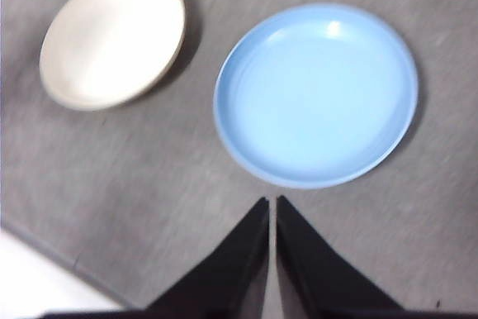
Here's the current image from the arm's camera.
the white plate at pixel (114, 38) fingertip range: 17.2 inches
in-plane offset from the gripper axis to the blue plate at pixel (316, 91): right by 1.9 inches, then down by 1.6 inches
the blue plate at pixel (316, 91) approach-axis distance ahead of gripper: 10.6 inches
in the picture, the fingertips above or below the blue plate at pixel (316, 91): below
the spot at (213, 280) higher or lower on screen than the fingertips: lower
